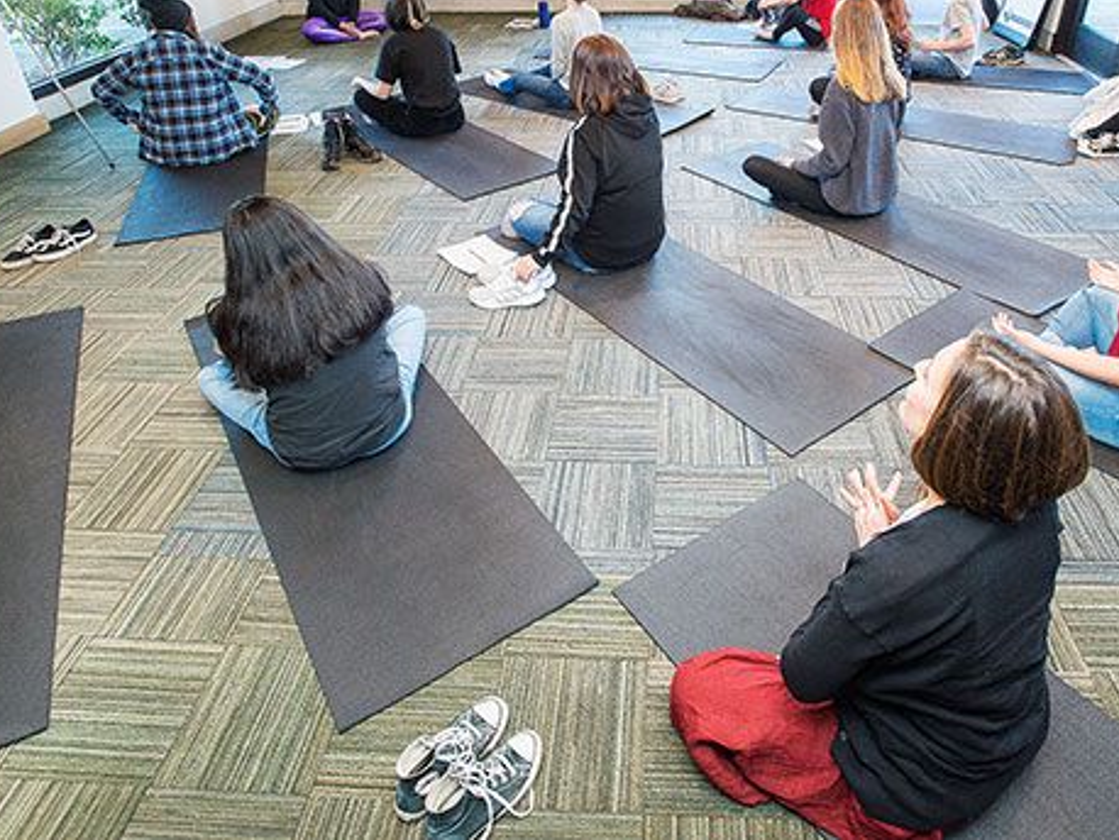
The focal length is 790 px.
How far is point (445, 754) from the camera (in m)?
1.487
